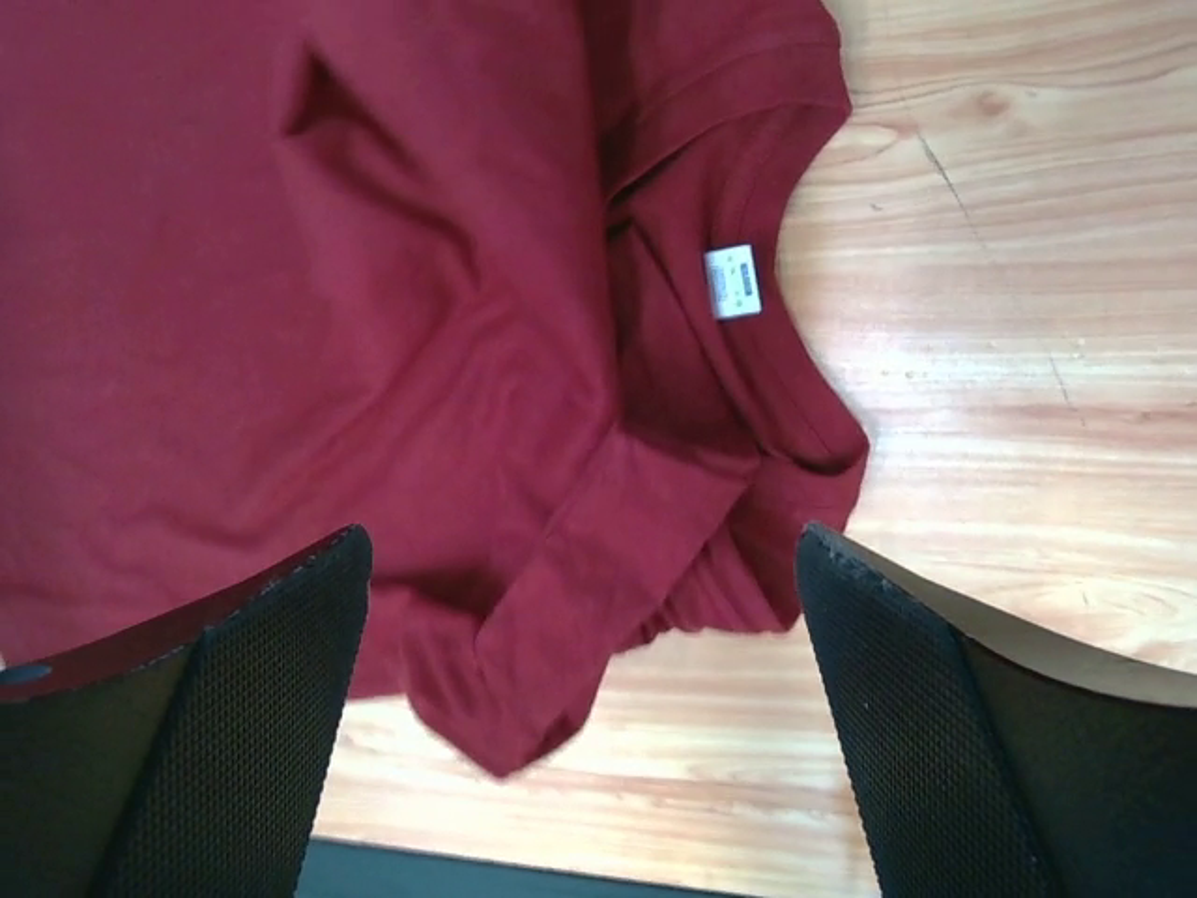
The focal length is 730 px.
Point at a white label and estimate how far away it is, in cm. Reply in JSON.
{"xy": [734, 283], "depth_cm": 27.6}
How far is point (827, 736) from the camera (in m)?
0.337
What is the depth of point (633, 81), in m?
0.272
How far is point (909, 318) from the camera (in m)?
0.276
